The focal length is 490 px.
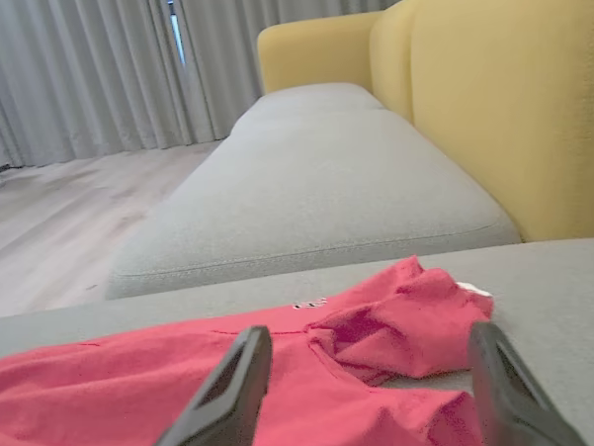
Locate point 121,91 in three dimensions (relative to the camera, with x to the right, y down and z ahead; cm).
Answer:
(-117.3, -87.0, 365.0)

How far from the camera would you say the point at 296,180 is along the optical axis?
2.581 feet

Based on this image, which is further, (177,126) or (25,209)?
(177,126)

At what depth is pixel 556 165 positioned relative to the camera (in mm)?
561

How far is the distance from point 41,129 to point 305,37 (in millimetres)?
2118

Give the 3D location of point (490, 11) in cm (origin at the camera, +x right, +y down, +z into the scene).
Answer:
(29.3, -31.8, 75.6)

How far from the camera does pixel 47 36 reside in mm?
3568

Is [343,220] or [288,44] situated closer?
[343,220]

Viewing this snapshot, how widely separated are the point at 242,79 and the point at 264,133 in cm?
243.6

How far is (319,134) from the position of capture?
1.144 m

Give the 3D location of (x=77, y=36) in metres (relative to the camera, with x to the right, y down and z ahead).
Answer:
(-1.401, -1.188, 3.557)

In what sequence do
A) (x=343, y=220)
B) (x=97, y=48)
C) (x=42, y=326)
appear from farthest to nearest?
(x=97, y=48) → (x=343, y=220) → (x=42, y=326)

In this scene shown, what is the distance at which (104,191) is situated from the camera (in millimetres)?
2681

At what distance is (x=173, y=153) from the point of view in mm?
3421

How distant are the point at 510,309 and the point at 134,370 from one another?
0.246 meters

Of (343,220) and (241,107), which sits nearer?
(343,220)

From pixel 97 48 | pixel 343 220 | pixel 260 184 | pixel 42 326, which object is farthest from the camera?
pixel 97 48

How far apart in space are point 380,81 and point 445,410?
6.866 feet

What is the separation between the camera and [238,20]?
3.481 meters

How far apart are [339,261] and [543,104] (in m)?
0.308

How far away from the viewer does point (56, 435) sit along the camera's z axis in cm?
21.9

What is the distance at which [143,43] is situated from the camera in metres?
3.537

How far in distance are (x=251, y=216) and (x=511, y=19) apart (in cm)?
43.8
